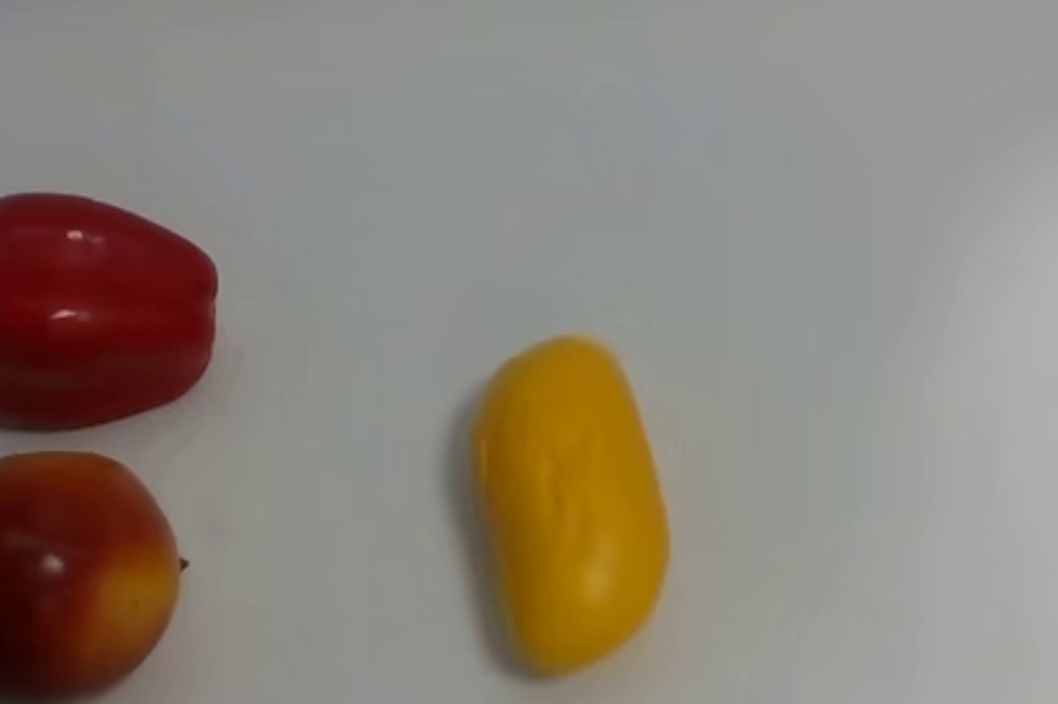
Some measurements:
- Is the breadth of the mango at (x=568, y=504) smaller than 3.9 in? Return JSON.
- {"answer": true}
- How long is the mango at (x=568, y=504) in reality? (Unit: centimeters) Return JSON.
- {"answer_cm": 11.1}
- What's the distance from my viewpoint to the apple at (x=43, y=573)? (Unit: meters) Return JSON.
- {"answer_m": 0.435}
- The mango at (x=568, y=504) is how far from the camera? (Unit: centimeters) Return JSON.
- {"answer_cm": 47.1}
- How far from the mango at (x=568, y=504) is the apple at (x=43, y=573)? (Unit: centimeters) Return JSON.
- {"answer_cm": 15.7}
